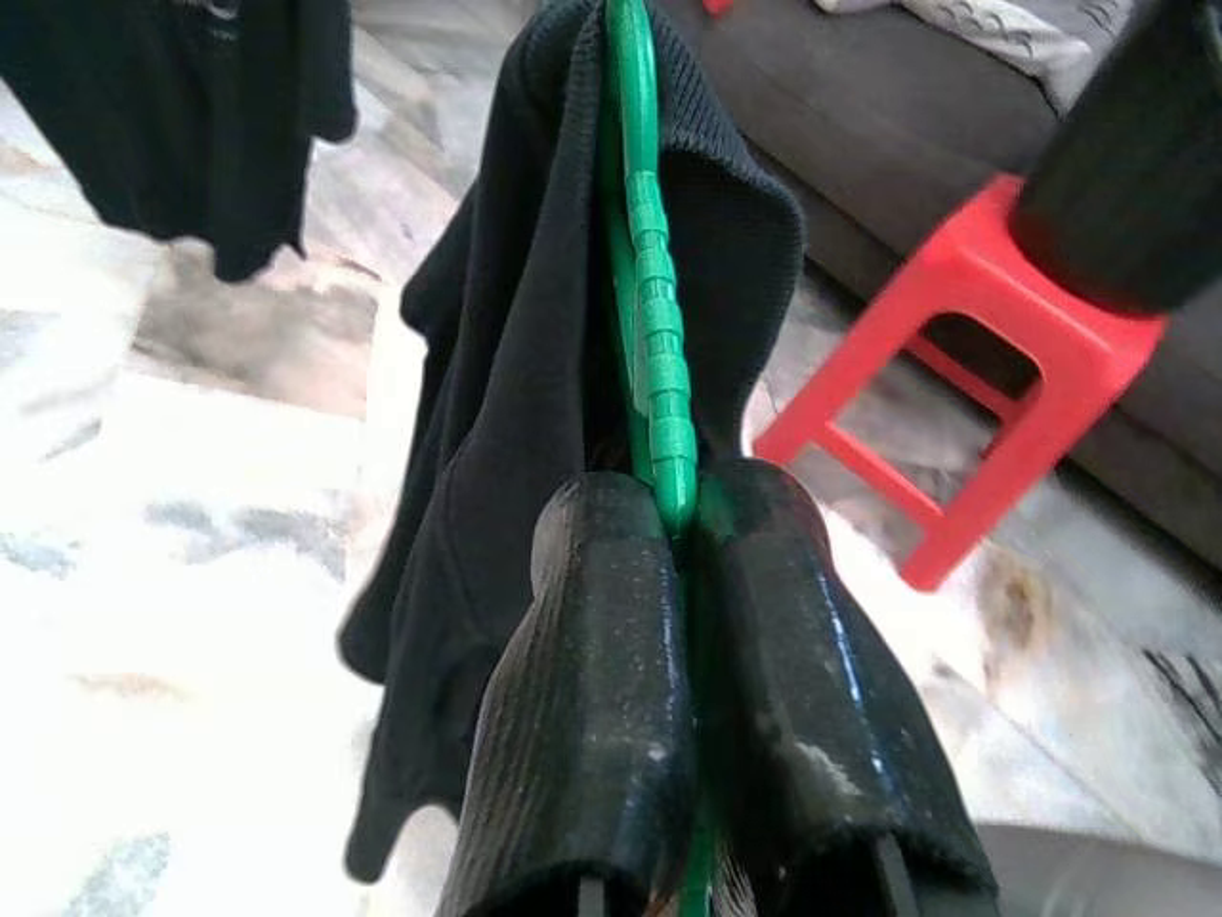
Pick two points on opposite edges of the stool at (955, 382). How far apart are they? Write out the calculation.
Physical size ≈ 29.6 cm
Edges: (872, 303), (1047, 469)
Apparent size = √((1047 - 872)² + (469 - 303)²) = 241 px
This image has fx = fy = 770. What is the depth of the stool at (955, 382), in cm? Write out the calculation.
Distance = focal length · physical size / apparent size = 770 · 29.6 / 241 = 94.6 cm
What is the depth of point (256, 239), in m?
0.856
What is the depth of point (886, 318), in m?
0.985
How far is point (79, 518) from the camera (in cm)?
86.5
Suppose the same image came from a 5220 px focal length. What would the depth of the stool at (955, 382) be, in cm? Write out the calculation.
Distance = focal length · physical size / apparent size = 5220 · 29.6 / 241 = 641.1 cm
